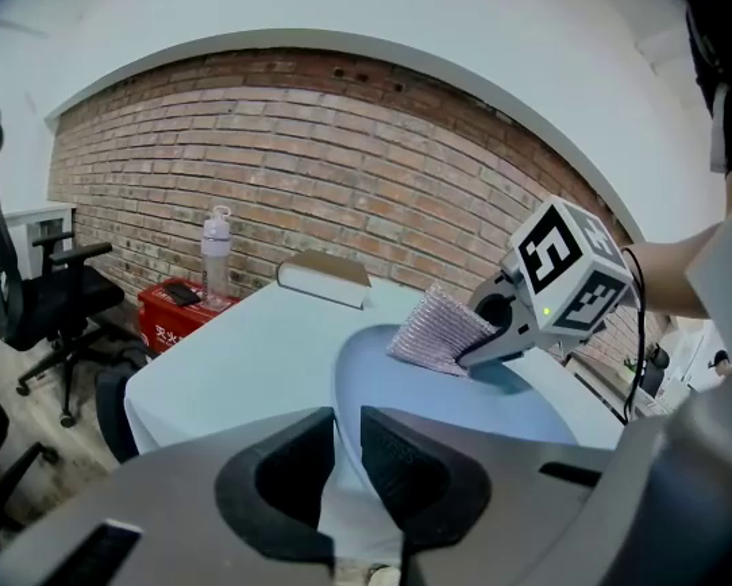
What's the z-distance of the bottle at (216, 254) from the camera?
49.7 centimetres
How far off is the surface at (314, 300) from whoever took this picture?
33.1 centimetres
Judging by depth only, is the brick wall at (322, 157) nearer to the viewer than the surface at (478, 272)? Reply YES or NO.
YES
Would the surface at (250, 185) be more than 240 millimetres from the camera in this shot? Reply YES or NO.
YES
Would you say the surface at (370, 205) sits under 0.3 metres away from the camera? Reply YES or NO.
NO
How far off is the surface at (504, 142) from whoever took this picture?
57.4 centimetres
